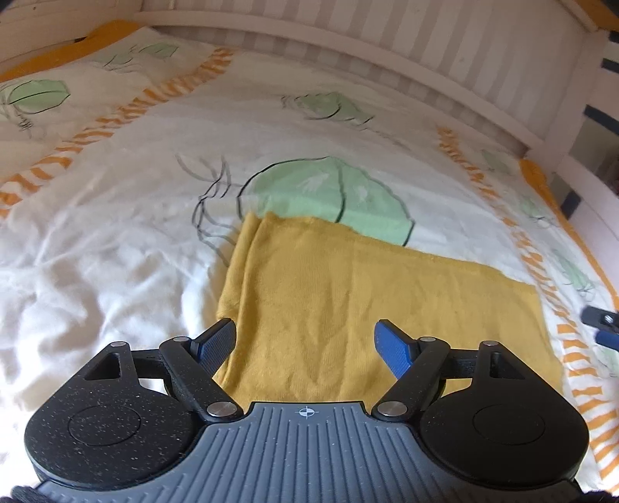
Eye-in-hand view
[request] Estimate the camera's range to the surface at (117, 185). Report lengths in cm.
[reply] 27.3 cm
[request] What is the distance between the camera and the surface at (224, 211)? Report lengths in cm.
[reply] 30.0 cm
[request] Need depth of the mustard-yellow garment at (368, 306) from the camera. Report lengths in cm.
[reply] 24.8 cm
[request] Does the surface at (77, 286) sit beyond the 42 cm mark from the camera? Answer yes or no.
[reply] no
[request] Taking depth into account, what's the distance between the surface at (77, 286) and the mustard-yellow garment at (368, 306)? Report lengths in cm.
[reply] 24.9 cm
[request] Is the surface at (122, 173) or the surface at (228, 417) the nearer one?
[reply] the surface at (228, 417)
